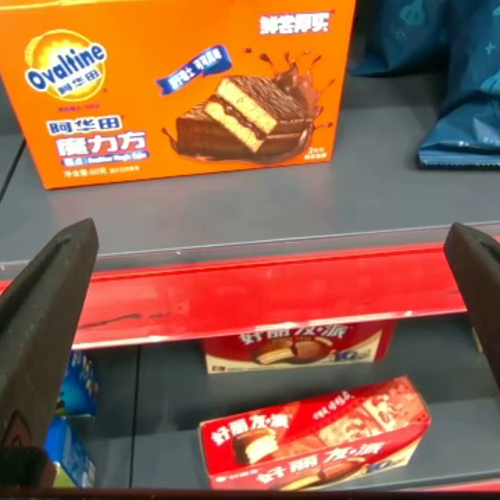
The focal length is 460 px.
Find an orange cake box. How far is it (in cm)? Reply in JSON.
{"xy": [165, 88], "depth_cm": 27.6}
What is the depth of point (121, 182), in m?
0.31
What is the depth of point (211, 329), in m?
0.27
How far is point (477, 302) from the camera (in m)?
0.11
